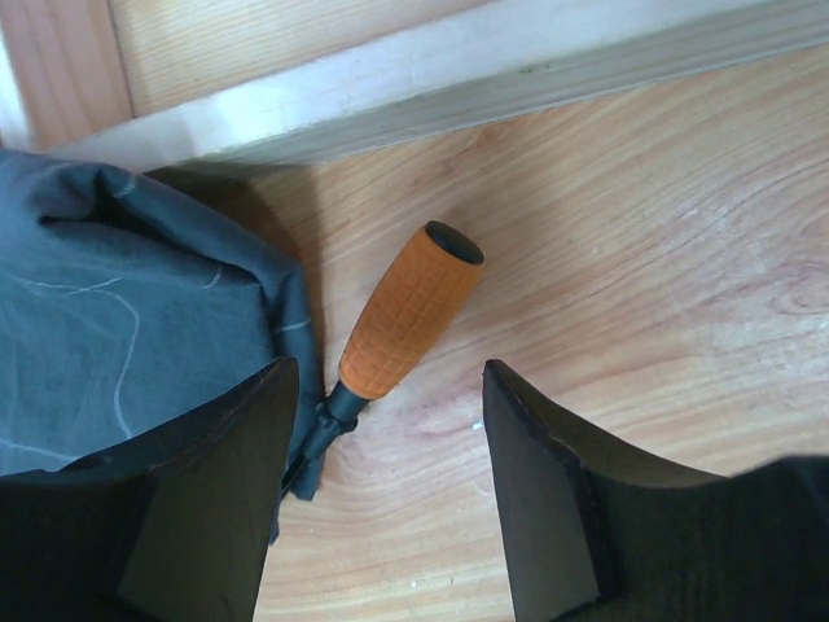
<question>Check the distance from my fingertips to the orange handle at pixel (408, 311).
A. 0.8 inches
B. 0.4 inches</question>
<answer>A</answer>
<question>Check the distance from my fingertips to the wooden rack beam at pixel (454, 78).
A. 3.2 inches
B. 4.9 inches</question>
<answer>A</answer>
